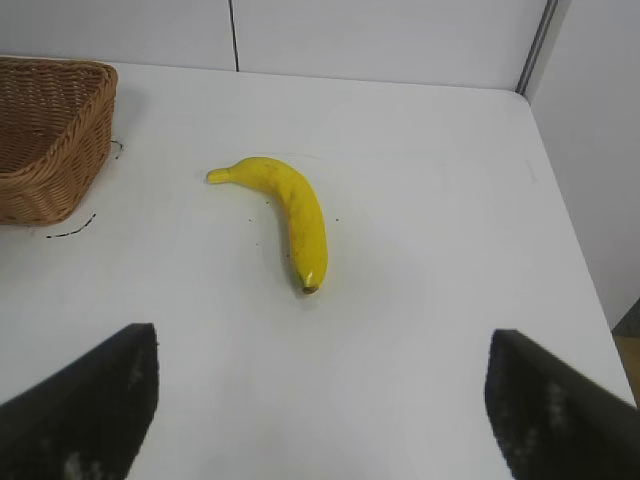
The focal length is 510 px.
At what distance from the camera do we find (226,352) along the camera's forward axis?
402 mm

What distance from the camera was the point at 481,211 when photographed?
0.52m

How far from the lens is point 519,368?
0.10 metres

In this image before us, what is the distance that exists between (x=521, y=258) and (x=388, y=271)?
124 mm

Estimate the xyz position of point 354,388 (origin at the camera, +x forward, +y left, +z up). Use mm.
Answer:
(379, -23, -118)

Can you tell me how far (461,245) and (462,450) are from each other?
196 mm

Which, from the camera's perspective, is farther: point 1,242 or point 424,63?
point 424,63

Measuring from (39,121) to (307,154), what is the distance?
31.6cm

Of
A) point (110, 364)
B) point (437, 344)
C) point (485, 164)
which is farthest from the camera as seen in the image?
point (485, 164)

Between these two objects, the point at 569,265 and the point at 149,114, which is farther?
the point at 149,114

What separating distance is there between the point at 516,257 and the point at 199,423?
12.13 inches

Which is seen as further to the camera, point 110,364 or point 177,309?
point 177,309

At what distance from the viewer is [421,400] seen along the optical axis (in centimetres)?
37.2

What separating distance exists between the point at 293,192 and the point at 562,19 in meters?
0.37

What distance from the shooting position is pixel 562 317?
0.42 metres

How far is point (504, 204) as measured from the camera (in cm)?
52.6

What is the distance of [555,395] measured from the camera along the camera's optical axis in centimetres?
9.2

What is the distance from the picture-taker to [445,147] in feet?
1.96

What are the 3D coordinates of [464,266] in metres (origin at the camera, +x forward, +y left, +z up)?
(0.467, -0.128, -0.034)

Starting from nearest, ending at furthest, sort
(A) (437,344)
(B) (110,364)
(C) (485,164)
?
1. (B) (110,364)
2. (A) (437,344)
3. (C) (485,164)

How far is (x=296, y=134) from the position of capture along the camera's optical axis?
61.8 cm

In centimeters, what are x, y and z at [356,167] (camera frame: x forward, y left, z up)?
(57.1, -3.7, 6.9)

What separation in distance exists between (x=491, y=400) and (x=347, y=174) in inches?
17.89
